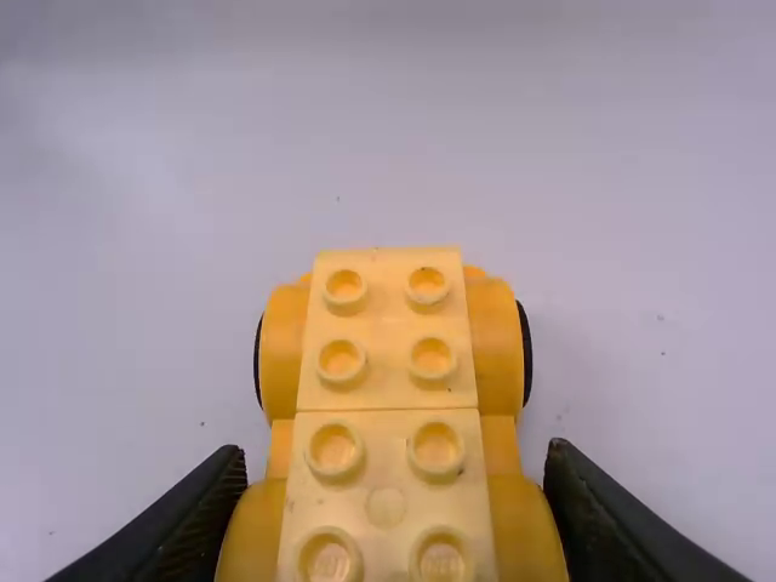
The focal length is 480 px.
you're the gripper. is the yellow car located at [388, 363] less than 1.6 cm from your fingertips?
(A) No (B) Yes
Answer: (A)
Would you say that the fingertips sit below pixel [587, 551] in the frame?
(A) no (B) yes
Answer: (A)
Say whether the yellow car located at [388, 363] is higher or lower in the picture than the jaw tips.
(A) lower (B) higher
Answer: (B)
